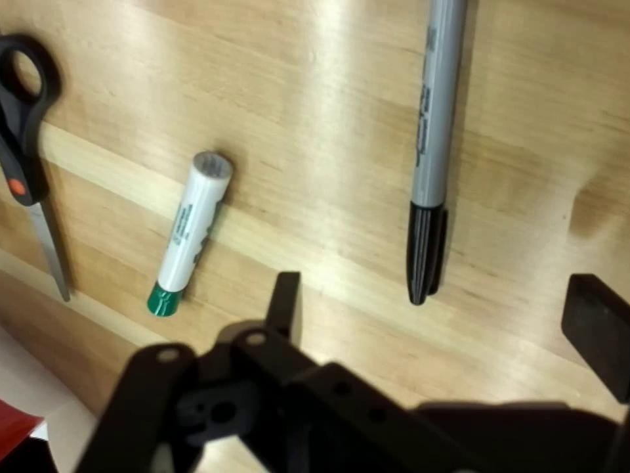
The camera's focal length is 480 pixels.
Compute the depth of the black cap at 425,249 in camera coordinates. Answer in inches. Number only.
7
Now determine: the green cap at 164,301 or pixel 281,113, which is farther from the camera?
green cap at 164,301
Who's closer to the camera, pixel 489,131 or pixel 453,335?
pixel 489,131
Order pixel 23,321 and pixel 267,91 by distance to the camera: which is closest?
pixel 267,91
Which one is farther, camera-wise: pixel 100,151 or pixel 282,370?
pixel 100,151
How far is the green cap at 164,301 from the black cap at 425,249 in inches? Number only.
7
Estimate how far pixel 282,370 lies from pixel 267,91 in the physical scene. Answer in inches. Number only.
5
